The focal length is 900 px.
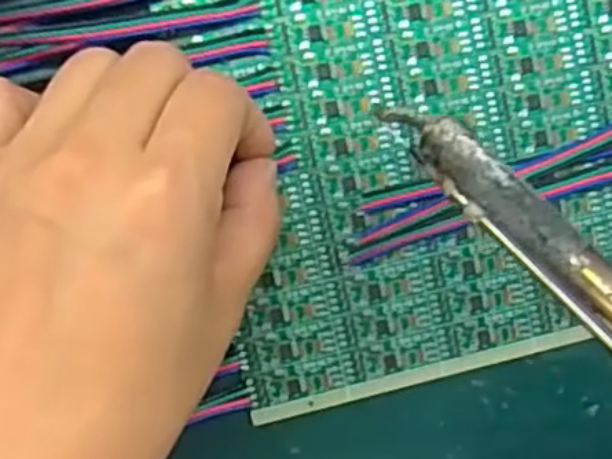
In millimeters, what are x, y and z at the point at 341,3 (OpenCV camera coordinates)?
(12, -71, 288)

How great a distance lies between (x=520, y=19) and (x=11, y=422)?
19.5 centimetres

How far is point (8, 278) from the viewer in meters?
0.217

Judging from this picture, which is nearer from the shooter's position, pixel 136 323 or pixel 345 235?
pixel 136 323

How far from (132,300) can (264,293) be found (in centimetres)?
8.3

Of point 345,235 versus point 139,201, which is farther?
point 345,235

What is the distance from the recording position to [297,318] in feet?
0.960

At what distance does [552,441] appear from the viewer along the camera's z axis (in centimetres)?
30.3

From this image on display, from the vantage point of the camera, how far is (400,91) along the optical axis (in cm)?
29.1

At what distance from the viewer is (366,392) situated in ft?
0.973

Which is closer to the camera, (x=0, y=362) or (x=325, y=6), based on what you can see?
(x=0, y=362)

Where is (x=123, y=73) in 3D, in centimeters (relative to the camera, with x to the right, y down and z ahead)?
(-4.8, -4.1, 24.4)

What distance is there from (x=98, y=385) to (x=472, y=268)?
135mm

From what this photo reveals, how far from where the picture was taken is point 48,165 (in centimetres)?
21.6

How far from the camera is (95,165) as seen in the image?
214 millimetres

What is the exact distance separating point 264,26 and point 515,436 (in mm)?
158

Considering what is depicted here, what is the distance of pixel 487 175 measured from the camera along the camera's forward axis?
232 millimetres

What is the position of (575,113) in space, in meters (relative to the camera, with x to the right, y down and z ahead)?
(0.089, -0.038, 0.295)

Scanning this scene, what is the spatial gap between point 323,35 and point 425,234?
7.1 cm

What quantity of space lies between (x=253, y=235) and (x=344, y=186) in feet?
0.147

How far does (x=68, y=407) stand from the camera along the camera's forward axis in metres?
0.213
